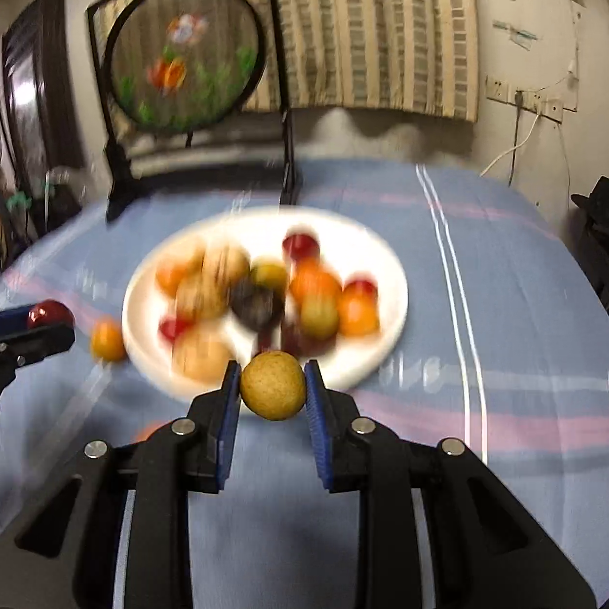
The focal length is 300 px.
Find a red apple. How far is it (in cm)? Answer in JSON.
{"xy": [48, 314], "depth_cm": 13.5}
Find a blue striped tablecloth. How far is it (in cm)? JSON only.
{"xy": [498, 316], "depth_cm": 22.2}
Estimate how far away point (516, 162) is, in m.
0.74
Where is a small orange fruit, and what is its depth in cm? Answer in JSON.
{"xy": [108, 340], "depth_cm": 23.0}
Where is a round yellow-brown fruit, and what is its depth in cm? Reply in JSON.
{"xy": [272, 385], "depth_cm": 10.5}
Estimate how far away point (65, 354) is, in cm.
25.0
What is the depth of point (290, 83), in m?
0.79
